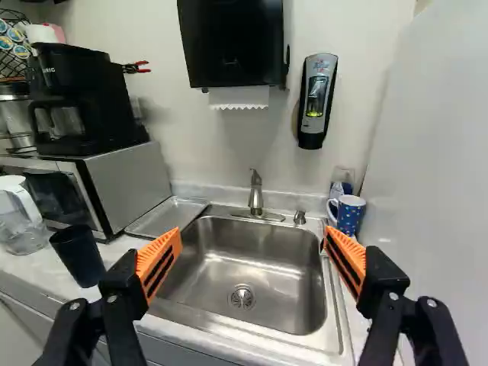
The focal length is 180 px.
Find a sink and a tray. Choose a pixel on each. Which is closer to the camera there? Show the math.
Sink: pixel (290, 290), depth ≈ 71.7 cm
Tray: pixel (165, 215), depth ≈ 86.3 cm
Comparison: 71.7 < 86.3
Answer: sink
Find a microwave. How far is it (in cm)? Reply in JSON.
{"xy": [133, 183], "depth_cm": 74.4}
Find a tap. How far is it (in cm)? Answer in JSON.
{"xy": [256, 195], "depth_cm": 80.5}
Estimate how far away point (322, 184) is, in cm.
82.1
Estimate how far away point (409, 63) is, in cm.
44.8
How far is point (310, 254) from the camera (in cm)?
70.3
